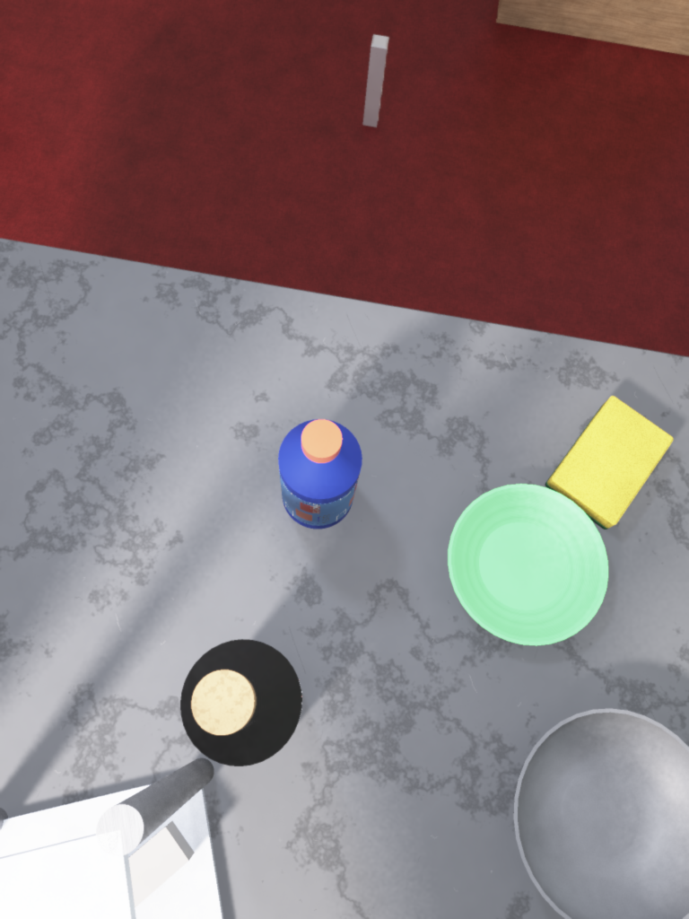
Ranking the bottle @ <236, 703> and the bowl @ <606, 818> by depth, the farther comes out as the bowl.
The 3D distance between the plate @ <527, 564> and the bottle @ <236, 703> comes to 39.8cm.
The direct distance between the sponge @ <610, 462> and the bowl @ <606, 818> works out to 30.8cm.
The sponge @ <610, 462> is at a depth of 70.8cm.
In this image, the depth of the plate @ <527, 564> is roughly 69.5cm.
Measured from the camera, the spot at <269, 56> is 197.9cm away.
